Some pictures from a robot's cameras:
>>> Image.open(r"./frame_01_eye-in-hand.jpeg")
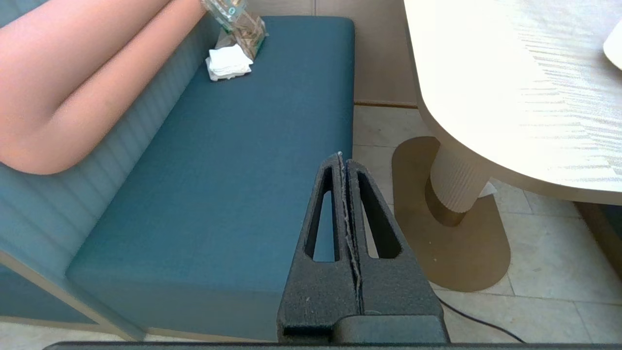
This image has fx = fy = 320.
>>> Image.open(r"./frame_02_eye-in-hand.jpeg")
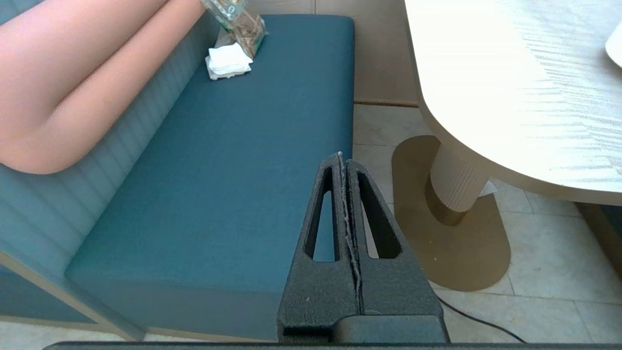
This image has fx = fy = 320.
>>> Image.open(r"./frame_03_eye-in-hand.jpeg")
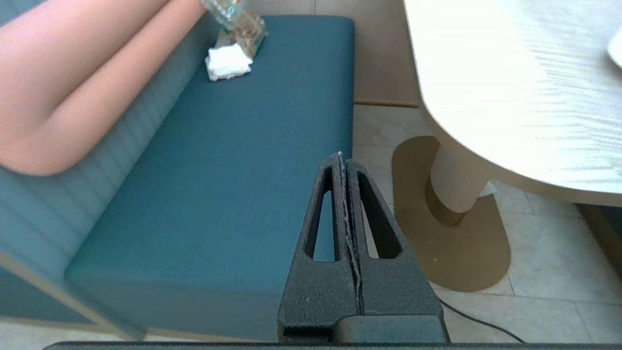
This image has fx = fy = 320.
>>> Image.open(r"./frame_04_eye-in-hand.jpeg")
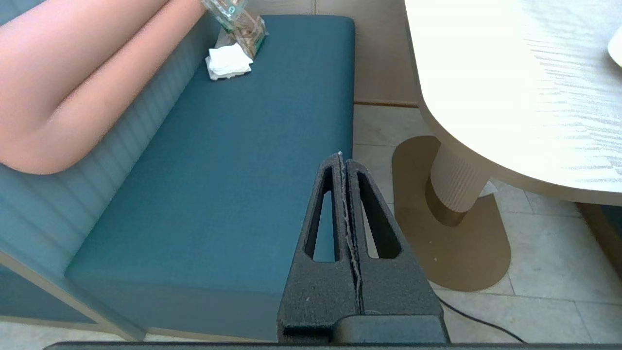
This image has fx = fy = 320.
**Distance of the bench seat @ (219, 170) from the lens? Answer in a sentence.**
The depth is 761 millimetres.

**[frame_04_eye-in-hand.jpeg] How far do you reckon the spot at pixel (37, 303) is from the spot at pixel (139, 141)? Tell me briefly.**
About 446 millimetres.

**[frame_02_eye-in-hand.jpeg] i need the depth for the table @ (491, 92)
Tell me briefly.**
Around 436 millimetres.

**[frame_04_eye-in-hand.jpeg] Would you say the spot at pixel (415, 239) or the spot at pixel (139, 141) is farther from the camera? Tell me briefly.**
The spot at pixel (415, 239), I'd say.

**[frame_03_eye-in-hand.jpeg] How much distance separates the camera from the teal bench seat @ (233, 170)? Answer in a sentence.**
The teal bench seat @ (233, 170) sits about 760 millimetres away.

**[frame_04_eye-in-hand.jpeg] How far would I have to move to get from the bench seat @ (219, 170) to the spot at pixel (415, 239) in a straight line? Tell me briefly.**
Close to 742 millimetres.

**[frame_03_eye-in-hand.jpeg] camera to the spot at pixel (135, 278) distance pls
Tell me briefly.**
Maybe 603 millimetres.

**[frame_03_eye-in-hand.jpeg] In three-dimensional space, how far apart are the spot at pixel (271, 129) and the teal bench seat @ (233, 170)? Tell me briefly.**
Best guess: 167 millimetres.

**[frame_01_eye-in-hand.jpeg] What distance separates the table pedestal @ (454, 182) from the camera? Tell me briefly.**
1017 millimetres from the camera.

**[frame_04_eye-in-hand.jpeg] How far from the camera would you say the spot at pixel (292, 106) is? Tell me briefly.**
Maybe 925 millimetres.

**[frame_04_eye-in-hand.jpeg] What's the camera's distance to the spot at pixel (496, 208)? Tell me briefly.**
Roughly 1218 millimetres from the viewpoint.

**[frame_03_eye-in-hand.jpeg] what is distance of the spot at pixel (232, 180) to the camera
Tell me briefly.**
About 739 millimetres.

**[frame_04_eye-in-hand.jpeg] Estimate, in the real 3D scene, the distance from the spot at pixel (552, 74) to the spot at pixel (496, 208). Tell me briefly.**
roughly 870 millimetres

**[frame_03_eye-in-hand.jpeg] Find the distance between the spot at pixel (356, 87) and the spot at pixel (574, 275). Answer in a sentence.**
It's about 1221 millimetres.

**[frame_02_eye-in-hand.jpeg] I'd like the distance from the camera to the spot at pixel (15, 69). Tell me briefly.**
462 millimetres.

